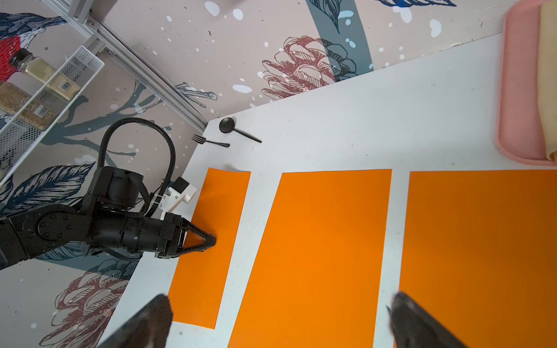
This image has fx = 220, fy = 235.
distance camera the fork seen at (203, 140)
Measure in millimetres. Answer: Roughly 758 millimetres.
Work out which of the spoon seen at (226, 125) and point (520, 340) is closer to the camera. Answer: It looks like point (520, 340) is nearer.
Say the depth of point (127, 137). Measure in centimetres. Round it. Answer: Point (127, 137) sits about 69 centimetres away.
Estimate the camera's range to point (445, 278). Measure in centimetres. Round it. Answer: About 24 centimetres.
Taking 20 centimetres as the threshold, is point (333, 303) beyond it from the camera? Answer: yes
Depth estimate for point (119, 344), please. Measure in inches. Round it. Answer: 3 inches, roughly.
